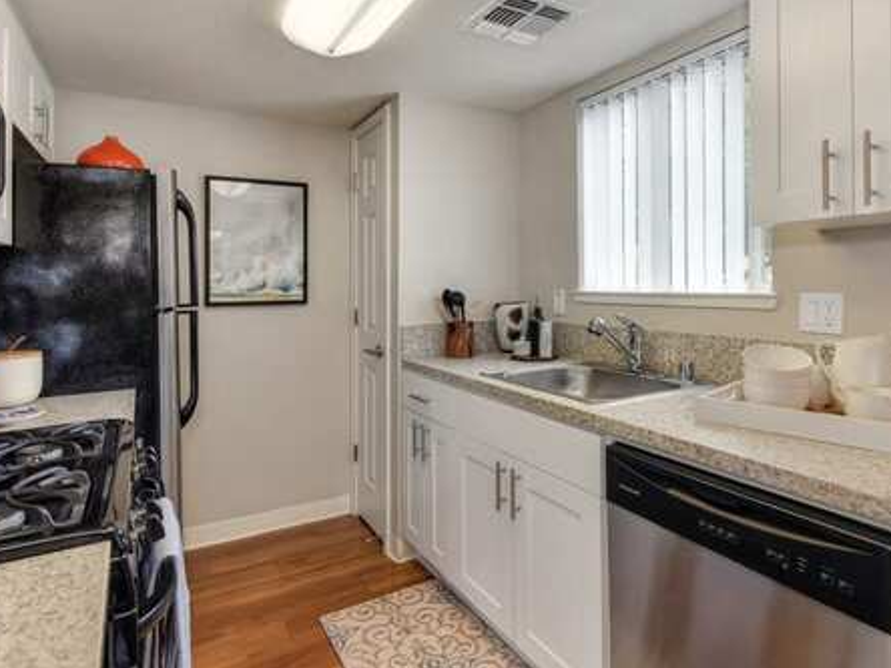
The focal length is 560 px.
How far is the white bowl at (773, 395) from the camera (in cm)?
130.2
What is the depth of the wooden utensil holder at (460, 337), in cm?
259.2
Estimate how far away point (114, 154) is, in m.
2.076
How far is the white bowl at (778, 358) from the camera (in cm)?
138.0
